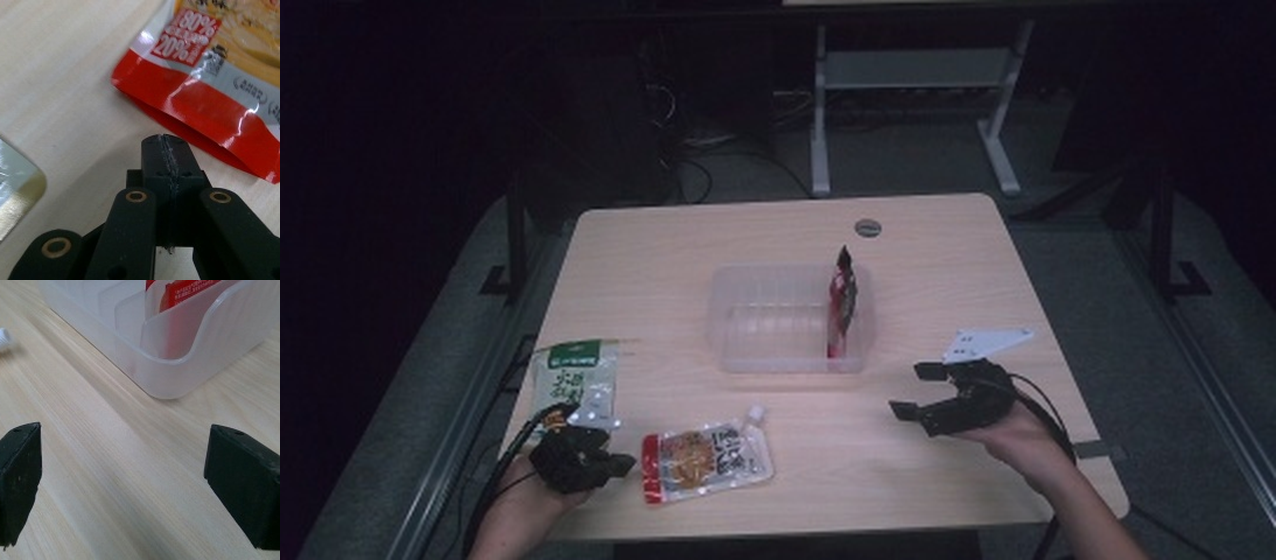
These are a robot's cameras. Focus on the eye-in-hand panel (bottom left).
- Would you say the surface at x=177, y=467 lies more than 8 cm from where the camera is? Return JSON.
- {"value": true}
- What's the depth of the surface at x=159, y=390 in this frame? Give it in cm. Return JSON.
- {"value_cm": 19.2}
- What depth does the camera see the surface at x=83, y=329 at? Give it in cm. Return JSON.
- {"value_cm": 23.4}
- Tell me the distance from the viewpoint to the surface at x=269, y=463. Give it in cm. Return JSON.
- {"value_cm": 7.6}
